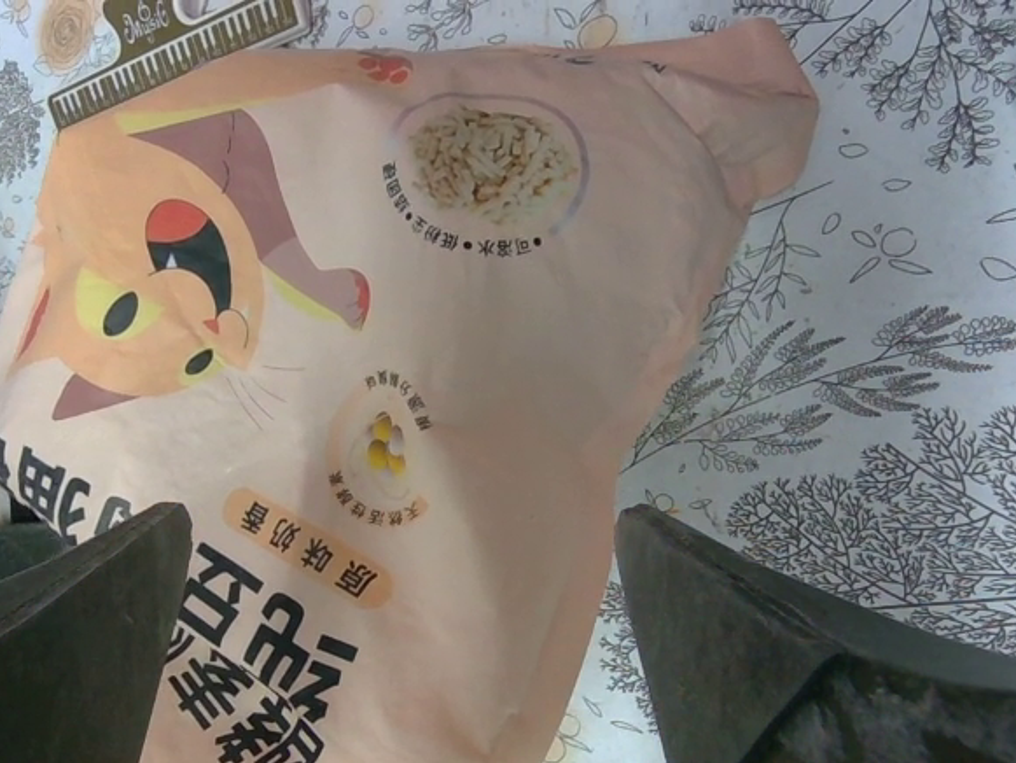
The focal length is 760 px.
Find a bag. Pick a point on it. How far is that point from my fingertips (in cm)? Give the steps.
Where the fingertips would meet: at (402, 522), depth ≈ 14.9 cm
Bag: at (369, 275), depth ≈ 18.8 cm
Forward = object depth - fingertip depth = 18.8 - 14.9 = 3.9 cm
Right of the fingertips ≈ -0.8 cm
Down from the fingertips ≈ -5.6 cm
Straight-line distance = sqrt(forward^2 + right^2 + down^2) = sqrt(3.9^2 + (-0.8)^2 + (-5.6)^2) = 6.9 cm
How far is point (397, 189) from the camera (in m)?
0.19
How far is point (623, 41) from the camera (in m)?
0.24
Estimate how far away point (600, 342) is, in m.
0.19
